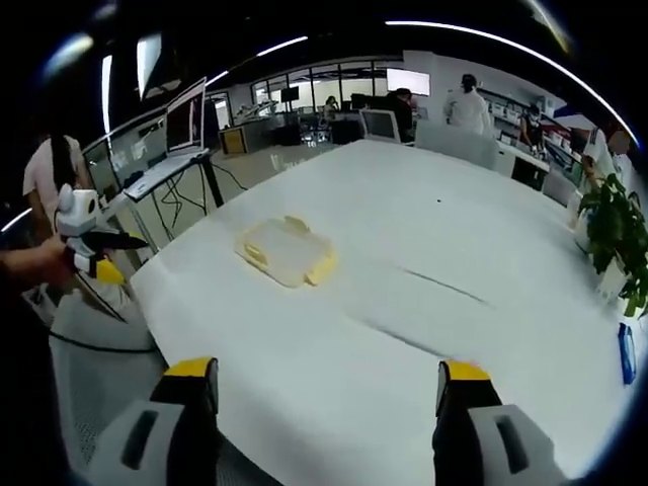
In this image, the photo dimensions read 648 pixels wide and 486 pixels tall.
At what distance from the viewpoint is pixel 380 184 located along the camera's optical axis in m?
0.55

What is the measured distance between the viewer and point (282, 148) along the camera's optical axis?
4.11 metres

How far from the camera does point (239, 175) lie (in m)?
3.03

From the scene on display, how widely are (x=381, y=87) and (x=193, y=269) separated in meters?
5.82

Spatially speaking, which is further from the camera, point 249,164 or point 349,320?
point 249,164

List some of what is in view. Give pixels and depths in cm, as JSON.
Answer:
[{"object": "stand", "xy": [212, 182], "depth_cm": 72.3}]

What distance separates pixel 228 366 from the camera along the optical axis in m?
0.21

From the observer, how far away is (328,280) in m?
0.30

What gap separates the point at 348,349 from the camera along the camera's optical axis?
0.736ft

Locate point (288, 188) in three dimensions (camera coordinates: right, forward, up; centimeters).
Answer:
(-10.4, 56.2, 19.6)

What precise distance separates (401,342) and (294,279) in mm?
171

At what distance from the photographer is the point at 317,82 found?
4.17 m

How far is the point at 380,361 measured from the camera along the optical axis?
21.0cm

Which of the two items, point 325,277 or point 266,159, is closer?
point 325,277

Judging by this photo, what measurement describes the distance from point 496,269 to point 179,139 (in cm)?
95.1

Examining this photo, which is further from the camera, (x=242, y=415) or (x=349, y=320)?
(x=349, y=320)

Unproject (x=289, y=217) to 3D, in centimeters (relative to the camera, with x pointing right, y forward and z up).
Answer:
(-6.6, 37.8, 7.7)

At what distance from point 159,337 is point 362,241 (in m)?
0.37
